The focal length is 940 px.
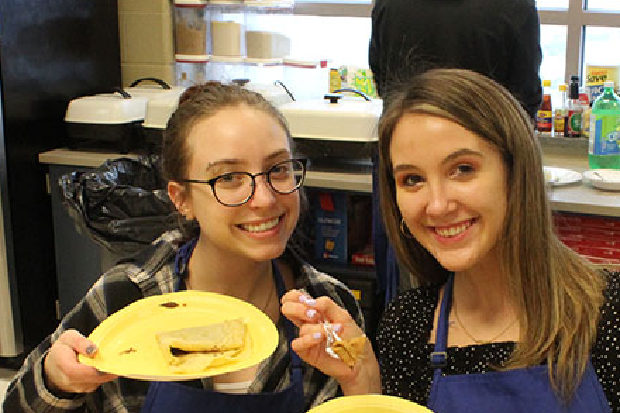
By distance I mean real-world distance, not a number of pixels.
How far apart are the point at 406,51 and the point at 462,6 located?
0.22 meters

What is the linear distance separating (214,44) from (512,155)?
275 centimetres

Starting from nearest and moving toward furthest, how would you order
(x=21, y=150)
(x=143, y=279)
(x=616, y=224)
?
(x=143, y=279)
(x=616, y=224)
(x=21, y=150)

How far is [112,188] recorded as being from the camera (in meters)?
3.13

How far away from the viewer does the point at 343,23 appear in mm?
4067

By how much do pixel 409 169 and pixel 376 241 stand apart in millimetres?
1740

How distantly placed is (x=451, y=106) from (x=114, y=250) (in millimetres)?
2059

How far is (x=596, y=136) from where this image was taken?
329 cm

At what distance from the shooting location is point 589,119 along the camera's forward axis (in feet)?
11.5

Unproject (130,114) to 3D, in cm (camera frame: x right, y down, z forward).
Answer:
(-67, -34, 366)

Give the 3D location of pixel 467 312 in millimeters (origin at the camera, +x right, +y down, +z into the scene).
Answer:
(240, 161, 1416)

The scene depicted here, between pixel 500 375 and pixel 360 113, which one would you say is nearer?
pixel 500 375

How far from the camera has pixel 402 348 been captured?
4.64 ft

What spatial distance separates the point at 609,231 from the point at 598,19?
1037 mm

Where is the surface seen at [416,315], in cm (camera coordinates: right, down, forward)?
(16, 17, 144)

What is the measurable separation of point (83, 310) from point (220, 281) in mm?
218

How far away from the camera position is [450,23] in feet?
9.41

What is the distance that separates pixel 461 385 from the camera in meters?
1.31

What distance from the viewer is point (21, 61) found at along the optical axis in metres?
3.56

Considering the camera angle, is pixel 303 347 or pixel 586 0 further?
pixel 586 0

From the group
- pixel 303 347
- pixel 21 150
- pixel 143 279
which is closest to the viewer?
pixel 303 347

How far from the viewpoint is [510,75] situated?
291cm

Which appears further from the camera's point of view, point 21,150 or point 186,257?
point 21,150
